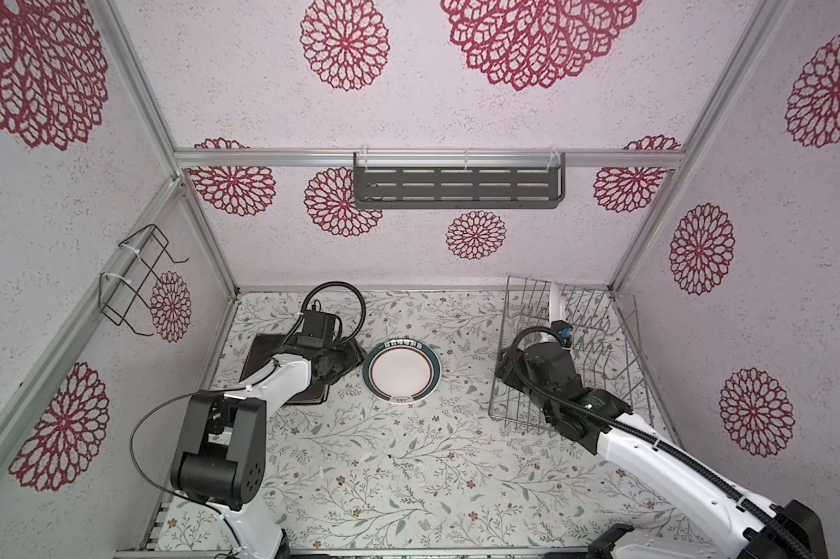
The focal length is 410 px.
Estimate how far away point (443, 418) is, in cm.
96.8
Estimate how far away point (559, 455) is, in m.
0.91
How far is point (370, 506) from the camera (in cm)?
84.3
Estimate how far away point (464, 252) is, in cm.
119.5
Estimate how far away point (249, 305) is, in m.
1.20
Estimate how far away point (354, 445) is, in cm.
92.6
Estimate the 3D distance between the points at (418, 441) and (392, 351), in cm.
25.7
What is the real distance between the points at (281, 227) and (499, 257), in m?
0.63
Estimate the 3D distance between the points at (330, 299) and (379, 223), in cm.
27.4
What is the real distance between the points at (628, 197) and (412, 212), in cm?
56.1
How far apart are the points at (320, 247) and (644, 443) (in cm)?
92.6
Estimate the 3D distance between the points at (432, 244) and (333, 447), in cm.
61.8
